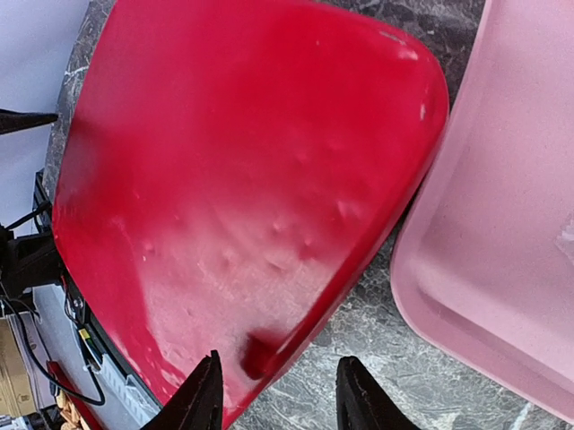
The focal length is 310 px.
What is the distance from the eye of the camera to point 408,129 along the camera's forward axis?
66 mm

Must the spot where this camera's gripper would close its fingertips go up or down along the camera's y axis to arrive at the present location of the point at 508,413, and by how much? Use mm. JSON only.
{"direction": "down", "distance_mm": 43}

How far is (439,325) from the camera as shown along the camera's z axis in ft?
0.369

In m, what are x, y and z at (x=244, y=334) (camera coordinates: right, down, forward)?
(-0.011, 0.039, 0.095)

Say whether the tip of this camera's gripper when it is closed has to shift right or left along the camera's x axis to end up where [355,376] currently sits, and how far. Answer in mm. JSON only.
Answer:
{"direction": "right", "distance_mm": 21}

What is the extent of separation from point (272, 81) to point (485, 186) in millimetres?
93

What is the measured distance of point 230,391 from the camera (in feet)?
0.328

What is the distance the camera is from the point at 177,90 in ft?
0.339

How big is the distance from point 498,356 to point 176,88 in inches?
6.72

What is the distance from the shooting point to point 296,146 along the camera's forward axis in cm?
8.1

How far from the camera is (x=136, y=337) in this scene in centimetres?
12.8

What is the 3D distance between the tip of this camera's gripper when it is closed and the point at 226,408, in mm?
31

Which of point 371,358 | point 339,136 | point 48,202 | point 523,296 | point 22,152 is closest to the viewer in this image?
point 339,136

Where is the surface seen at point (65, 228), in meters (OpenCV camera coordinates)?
(-0.136, 0.008, 0.164)

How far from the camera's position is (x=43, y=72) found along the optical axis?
0.364 meters

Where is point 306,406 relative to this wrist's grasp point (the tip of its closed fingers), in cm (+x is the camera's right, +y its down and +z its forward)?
(1.6, 6.1, 6.4)

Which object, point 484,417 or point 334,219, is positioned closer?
point 334,219

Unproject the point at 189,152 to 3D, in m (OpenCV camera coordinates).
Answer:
(-0.030, -0.022, 0.101)

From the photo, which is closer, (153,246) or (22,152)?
(153,246)

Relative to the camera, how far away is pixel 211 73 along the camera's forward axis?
0.095 metres

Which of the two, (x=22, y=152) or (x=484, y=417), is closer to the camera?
(x=484, y=417)

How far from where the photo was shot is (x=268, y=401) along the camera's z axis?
0.563 feet

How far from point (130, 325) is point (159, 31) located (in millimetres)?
135

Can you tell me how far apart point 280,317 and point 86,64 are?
15.84 inches

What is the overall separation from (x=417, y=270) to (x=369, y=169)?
0.231 ft

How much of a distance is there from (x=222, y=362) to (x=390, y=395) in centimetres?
9.1

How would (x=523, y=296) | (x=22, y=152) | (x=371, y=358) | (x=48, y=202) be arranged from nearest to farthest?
(x=523, y=296), (x=371, y=358), (x=48, y=202), (x=22, y=152)
